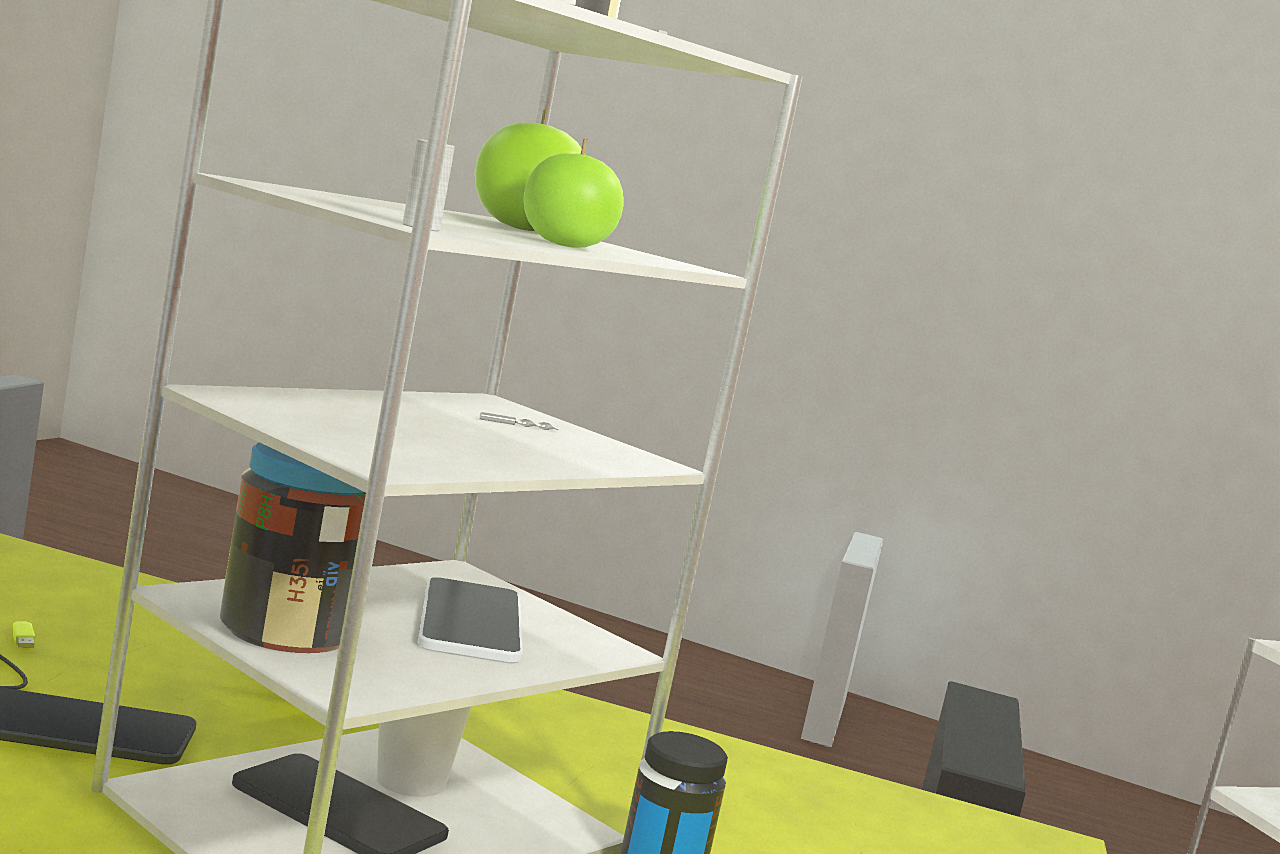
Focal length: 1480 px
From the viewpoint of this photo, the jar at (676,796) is 1001 millimeters away.
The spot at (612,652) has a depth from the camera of 1052 millimeters.
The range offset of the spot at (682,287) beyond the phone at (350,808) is 3243 millimeters.
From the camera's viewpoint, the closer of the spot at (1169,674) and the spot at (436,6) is the spot at (436,6).
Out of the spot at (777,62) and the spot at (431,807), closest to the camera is the spot at (431,807).
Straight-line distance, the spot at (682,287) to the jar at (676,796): 3329 millimeters.
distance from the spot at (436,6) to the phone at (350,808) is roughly 540 millimeters
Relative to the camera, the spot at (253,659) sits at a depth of 902 millimeters.
